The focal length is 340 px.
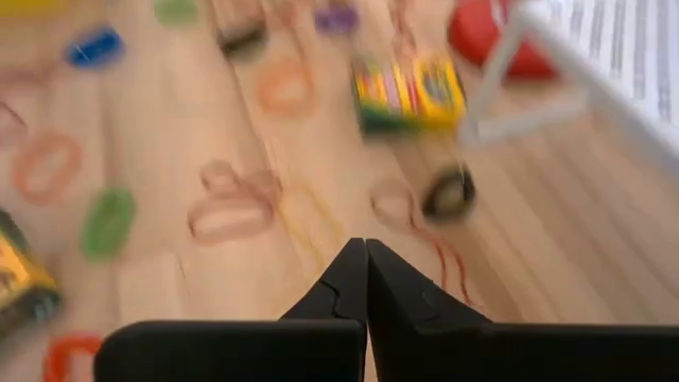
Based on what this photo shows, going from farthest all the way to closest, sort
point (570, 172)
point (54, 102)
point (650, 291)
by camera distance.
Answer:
point (54, 102), point (570, 172), point (650, 291)

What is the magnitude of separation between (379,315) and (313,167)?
23.6 centimetres

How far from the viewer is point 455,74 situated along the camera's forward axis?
331mm

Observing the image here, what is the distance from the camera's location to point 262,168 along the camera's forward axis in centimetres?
31.0

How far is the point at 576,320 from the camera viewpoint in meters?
0.247

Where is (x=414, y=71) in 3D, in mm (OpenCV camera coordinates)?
(74, -117, 332)

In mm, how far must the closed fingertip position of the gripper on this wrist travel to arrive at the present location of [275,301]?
167

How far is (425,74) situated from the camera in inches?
13.02

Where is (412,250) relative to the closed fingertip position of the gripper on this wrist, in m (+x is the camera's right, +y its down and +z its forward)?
(0.049, 0.027, 0.163)

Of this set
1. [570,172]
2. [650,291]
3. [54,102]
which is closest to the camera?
[650,291]

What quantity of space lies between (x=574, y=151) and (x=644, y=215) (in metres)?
0.076

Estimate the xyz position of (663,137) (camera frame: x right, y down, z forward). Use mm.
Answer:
(150, -25, 157)

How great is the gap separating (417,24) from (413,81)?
127mm

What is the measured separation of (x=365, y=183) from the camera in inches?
11.91

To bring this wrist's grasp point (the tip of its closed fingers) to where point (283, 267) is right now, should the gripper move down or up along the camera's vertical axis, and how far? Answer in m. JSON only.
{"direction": "down", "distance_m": 0.039}

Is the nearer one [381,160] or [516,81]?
[381,160]

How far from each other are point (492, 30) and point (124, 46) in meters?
0.407

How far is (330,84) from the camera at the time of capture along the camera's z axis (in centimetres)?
36.1

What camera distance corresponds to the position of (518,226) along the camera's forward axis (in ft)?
0.929

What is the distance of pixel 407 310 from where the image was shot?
0.063 m

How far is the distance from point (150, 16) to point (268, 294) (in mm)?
374

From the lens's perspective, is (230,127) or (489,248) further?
(230,127)

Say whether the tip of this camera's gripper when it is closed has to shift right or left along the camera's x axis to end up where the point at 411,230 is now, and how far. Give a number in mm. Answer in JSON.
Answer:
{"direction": "right", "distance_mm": 50}

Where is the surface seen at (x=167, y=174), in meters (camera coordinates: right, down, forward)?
(-0.152, -0.016, 0.306)

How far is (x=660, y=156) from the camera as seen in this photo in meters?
0.159

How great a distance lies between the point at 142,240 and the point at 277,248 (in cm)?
11.0

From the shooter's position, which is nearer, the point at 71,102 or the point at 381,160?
the point at 381,160
